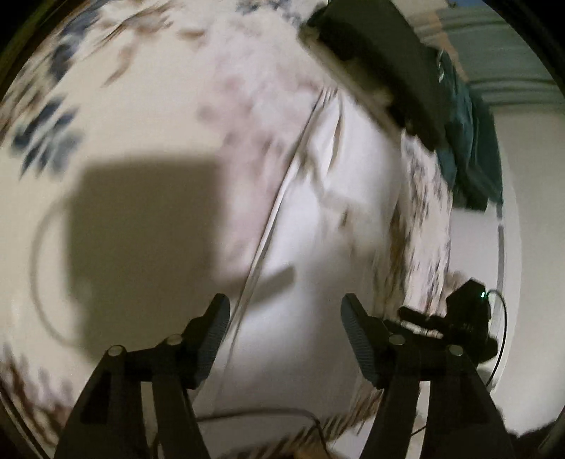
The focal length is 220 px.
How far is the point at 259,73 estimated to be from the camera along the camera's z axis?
0.157 metres

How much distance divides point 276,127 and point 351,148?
12.5 cm

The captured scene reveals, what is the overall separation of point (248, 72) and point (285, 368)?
0.877ft

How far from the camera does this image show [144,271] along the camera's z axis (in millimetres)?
104

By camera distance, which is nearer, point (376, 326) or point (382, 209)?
point (376, 326)

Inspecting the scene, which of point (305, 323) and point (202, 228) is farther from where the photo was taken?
point (305, 323)

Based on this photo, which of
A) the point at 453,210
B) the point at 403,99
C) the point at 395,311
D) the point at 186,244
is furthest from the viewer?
the point at 453,210

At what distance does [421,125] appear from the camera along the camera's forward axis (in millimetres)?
272

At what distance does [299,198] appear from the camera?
0.606 ft

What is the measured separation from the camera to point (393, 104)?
27.2cm

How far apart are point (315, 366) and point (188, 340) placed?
173 millimetres

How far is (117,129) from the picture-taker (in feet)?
0.291

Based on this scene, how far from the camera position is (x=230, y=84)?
13.8 centimetres

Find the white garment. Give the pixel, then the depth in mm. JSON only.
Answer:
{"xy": [318, 230], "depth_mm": 199}

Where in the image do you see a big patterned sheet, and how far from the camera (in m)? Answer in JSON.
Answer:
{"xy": [117, 117], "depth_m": 0.087}

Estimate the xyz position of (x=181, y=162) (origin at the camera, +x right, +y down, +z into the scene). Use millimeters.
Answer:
(-64, -49, 119)

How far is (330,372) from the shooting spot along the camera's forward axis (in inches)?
8.52

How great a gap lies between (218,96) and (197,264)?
0.409 ft

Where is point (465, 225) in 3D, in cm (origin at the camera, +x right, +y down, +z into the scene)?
(102.7, -8.4, 90.5)
